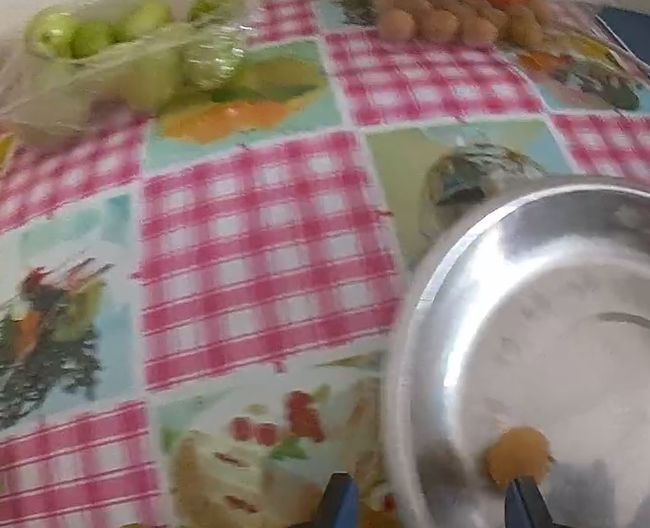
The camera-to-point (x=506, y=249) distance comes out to 19.2cm.
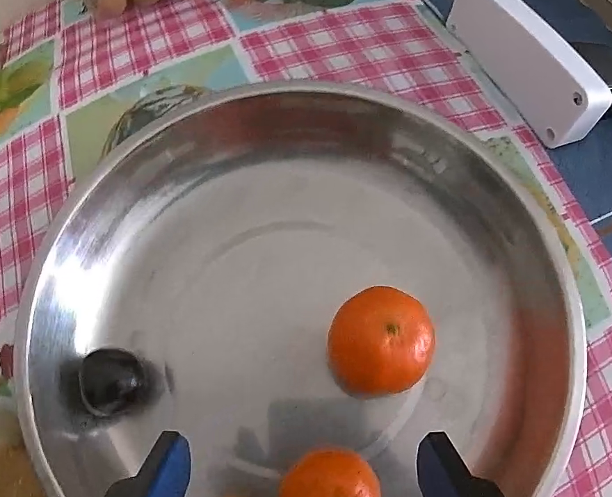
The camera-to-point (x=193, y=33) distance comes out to 25.5cm.
